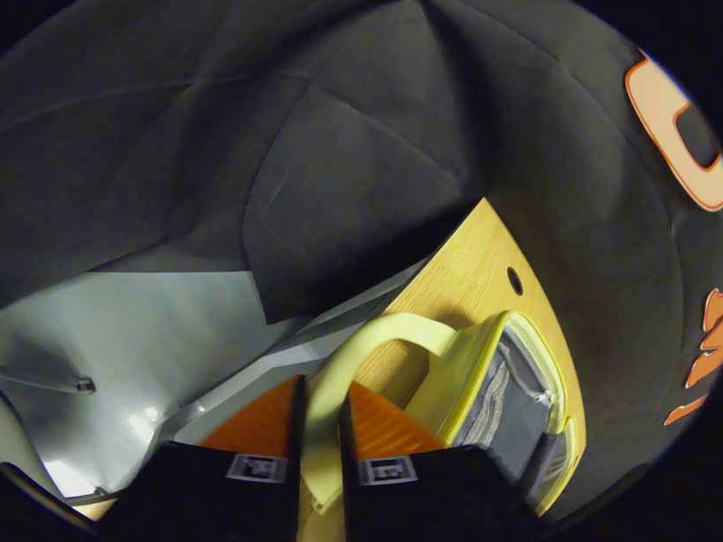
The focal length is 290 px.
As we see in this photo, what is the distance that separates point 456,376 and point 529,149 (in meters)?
0.488

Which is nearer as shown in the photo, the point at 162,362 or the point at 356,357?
the point at 356,357

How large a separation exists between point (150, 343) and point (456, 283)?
2.647 feet

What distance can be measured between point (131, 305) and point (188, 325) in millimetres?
197

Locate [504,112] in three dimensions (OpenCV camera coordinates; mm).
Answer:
(282, -331, 396)

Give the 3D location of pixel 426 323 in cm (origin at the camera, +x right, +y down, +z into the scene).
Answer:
(4.7, 4.3, 19.4)

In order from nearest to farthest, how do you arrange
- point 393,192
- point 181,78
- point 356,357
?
1. point 356,357
2. point 181,78
3. point 393,192

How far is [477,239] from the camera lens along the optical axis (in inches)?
16.14

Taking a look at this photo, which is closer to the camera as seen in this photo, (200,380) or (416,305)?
(416,305)

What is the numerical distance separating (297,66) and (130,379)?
96.4 centimetres

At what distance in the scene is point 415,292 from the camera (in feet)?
0.838

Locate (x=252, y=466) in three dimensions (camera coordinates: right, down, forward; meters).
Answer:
(-0.030, 0.068, 0.060)

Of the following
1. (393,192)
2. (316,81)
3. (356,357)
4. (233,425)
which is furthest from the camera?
(393,192)

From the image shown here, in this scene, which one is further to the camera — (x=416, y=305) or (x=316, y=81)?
(x=316, y=81)

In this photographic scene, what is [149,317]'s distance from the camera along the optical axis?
641mm

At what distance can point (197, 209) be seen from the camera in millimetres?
558

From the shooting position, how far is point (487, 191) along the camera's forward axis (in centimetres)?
52.9

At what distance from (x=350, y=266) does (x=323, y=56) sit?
1.876 feet

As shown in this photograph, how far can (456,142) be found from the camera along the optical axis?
0.495 metres

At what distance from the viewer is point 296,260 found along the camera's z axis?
0.728 metres

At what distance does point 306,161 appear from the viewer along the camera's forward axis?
55.4 cm

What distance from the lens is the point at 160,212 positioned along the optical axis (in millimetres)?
485

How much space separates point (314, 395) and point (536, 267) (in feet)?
1.960
